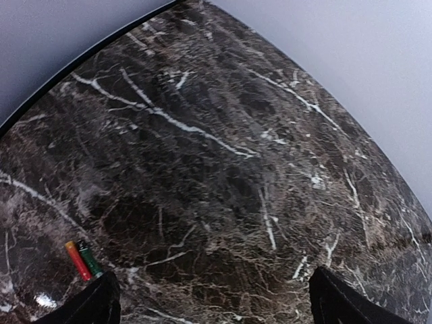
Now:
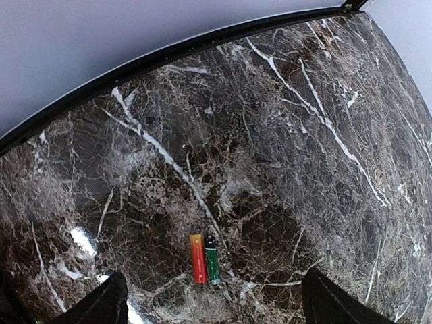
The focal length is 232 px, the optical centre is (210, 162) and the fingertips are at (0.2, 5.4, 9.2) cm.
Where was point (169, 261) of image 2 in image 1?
[61, 270]
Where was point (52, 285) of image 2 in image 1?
out of view
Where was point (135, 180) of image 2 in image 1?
[17, 218]
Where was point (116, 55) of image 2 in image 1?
out of view
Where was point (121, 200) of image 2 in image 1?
[13, 237]
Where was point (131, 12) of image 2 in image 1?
out of view
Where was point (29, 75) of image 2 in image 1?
out of view
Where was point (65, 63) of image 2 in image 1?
out of view
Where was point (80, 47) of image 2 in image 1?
out of view
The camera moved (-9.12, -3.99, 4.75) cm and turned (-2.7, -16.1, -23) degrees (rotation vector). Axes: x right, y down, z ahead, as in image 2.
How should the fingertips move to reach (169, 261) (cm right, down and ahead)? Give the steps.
Same point in image 1: (61, 270)
Lens distortion: large, but it has little effect on this depth
Corrected for the turn = (61, 270) rotated by (2.7, 16.1, 23) degrees = (118, 199)
Parallax in y = 199 − 261 = -62 px
Pixels from centre = 199 − 162 = 37 px
Depth = (focal length × move down − pixels from centre × move ahead) / parallax = (232 × (-3.99) − 37 × 4.75) / (-62) = (-925.68 − 175.75) / (-62) = -1101.43 / (-62) = 17.8 cm
Right of the camera ≈ -3.3 cm
Down from the camera ≈ 8.1 cm
From the fingertips = (right, down, depth) − fingertips = (-3.3, 8.1, 17.8) − (0.2, 5.4, 9.2) = (-3.5, 2.7, 8.6) cm
If I closed now, would that point be between the fingertips? no
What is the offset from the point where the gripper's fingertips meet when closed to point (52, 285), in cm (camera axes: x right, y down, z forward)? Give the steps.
Same point in image 1: out of view, so can't triangulate
Estimated depth ≈ 15.6 cm
Right of the camera ≈ -14.3 cm
Down from the camera ≈ 11.1 cm
From the fingertips = (right, down, depth) − fingertips = (-14.3, 11.1, 15.6) − (0.2, 5.4, 9.2) = (-14.5, 5.7, 6.4) cm
If I closed now, would that point be between the fingertips? no
